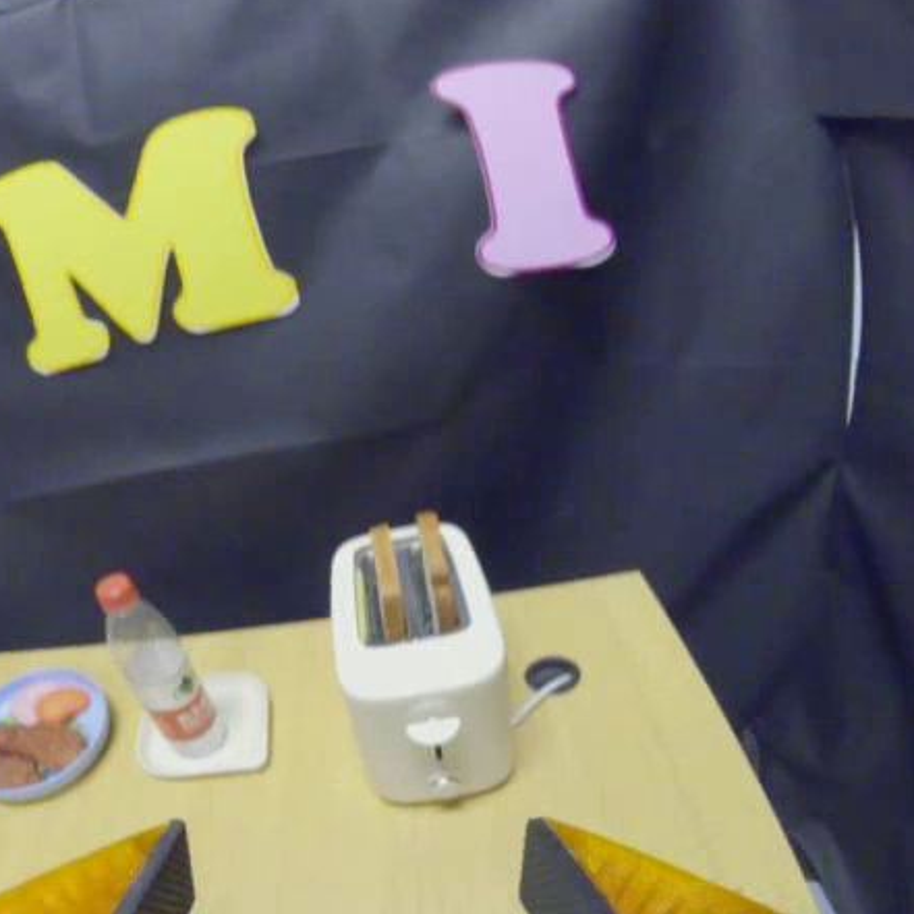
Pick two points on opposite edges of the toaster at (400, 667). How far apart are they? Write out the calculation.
Physical span ≈ 12.0 cm
Edges: (338, 683), (506, 641)
Apparent span = √((506 − 338)² + (683 − 641)²) = 173 px
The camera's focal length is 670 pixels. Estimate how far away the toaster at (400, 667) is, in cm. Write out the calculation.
Distance from the camera = focal length × physical span / apparent span = 670 × 12.0 / 173 = 46.5 cm
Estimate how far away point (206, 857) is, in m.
0.501
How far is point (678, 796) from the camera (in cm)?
46.6
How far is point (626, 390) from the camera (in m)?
0.728
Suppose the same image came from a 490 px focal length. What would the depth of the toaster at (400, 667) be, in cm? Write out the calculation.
Distance from the camera = focal length × physical span / apparent span = 490 × 12.0 / 173 = 34.0 cm
